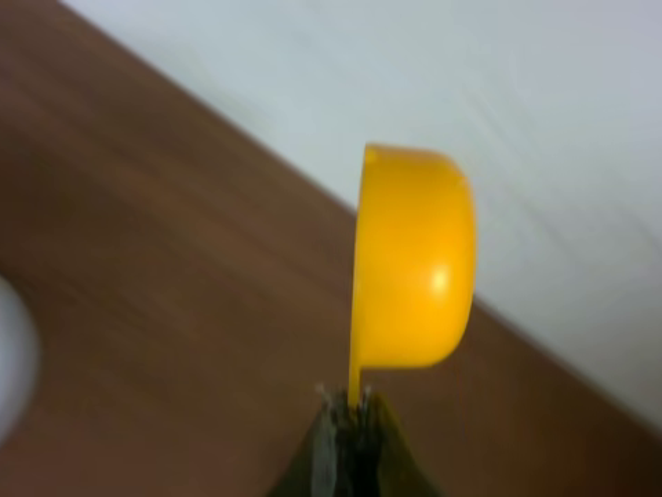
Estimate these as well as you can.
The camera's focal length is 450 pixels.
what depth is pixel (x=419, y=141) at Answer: It's roughly 41 centimetres from the lens.
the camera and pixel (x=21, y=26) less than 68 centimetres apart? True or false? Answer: True
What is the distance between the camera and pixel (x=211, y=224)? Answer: About 42 centimetres.
